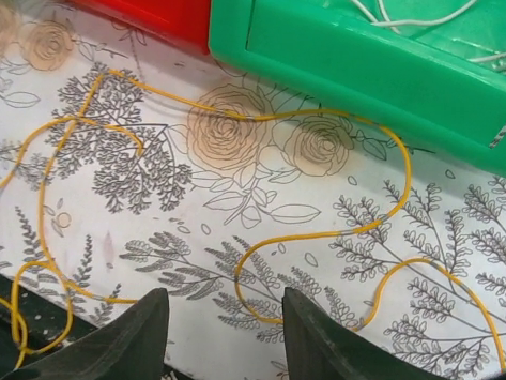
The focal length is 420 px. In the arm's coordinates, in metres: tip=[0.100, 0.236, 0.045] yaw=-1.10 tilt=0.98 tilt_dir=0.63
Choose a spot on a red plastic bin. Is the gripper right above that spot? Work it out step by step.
Red plastic bin: at (168, 10)
Where the gripper would land: (244, 295)
Gap right in the image ≈ -0.021 m
Gap up in the image ≈ 0.108 m
Image right, in the arm's axes = (cos(yaw), sin(yaw)) = (cos(-1.10), sin(-1.10)) = (0.454, -0.891)
Image up, in the arm's axes = (-sin(yaw), cos(yaw)) = (0.891, 0.454)
Move = gap right × image right + gap up × image up = -0.021 × (0.454, -0.891) + 0.108 × (0.891, 0.454) = (0.087, 0.068) m
Goal = tip + move = (0.100, 0.236) + (0.087, 0.068) = (0.187, 0.304) m
Distance to move = √(0.087² + 0.068²) = 0.110 m
Lined up (within 0.02 m)? 0.110 ≥ 0.02, so no
